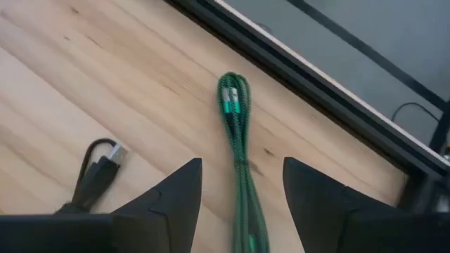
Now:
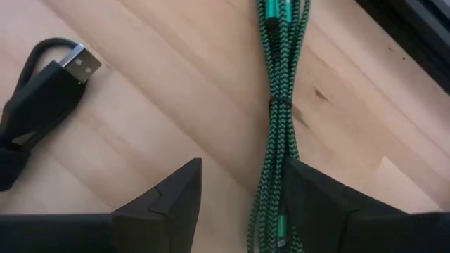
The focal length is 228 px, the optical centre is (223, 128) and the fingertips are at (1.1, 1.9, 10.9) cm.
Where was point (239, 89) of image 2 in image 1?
[214, 156]
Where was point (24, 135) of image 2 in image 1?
[86, 202]
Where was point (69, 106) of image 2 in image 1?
[111, 180]
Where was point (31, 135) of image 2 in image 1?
[90, 201]
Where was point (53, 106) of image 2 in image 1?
[102, 182]
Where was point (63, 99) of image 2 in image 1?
[108, 177]
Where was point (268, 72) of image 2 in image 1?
[230, 143]
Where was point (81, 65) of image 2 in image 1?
[118, 155]
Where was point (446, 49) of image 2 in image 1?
[345, 117]
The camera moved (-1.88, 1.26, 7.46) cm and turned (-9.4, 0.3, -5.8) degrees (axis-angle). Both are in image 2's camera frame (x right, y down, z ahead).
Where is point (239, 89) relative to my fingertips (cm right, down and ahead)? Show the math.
In image 1: (214, 156)
Lens distortion: small
Without the rotation = (214, 156) rotated by (9.4, -0.3, 5.8) degrees = (212, 117)
Parallax in y = 117 - 89 = 28 px
Pixels from centre = 117 - 128 = -11 px
Depth = (focal length * move down - pixels from centre * move ahead) / parallax = (228 * 1.26 - (-11) * 7.46) / 28 = (287.28 - (-82.06)) / 28 = 369.34 / 28 = 13.2 cm
Right of the camera = (x - centre x) * depth / focal length = (239 - 223) * 13.2 / 228 = 0.9 cm
Down from the camera = (y - centre y) * depth / focal length = (89 - 128) * 13.2 / 228 = -2.3 cm
From the fingertips = (right, down, depth) - fingertips = (0.9, -2.3, 13.2) - (1.1, 1.9, 10.9) = (-0.2, -4.2, 2.3) cm
Would closing now pinch that exact spot? no
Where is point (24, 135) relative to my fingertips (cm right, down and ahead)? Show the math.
In image 1: (86, 202)
Lens distortion: small
Without the rotation = (86, 202) rotated by (9.4, -0.3, 5.8) degrees = (84, 149)
Parallax in x = 84 - 24 = 60 px
Pixels from centre = 84 - 223 = -139 px
Depth = (focal length * move right - pixels from centre * move ahead) / parallax = (228 * (-1.88) - (-139) * 7.46) / 60 = (-428.64 - (-1036.94)) / 60 = 608.3 / 60 = 10.1 cm
Right of the camera = (x - centre x) * depth / focal length = (24 - 223) * 10.1 / 228 = -8.8 cm
Down from the camera = (y - centre y) * depth / focal length = (135 - 128) * 10.1 / 228 = 0.3 cm
From the fingertips = (right, down, depth) - fingertips = (-8.8, 0.3, 10.1) - (1.1, 1.9, 10.9) = (-9.9, -1.6, -0.8) cm
Would closing now pinch that exact spot? no
